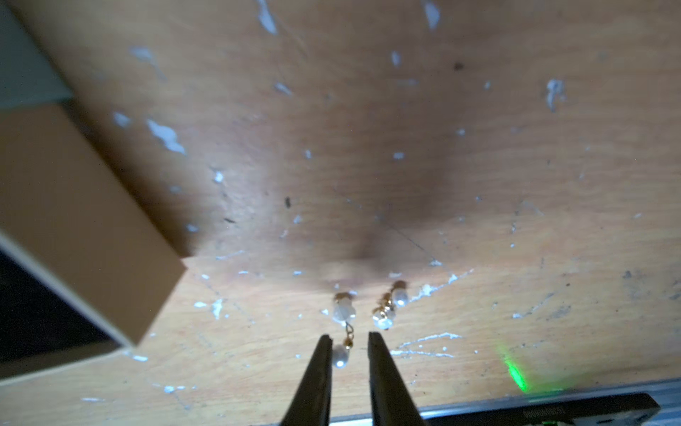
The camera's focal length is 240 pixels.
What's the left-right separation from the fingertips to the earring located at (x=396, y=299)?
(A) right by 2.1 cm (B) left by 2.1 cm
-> A
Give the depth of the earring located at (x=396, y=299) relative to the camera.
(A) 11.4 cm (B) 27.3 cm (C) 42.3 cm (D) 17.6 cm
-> A
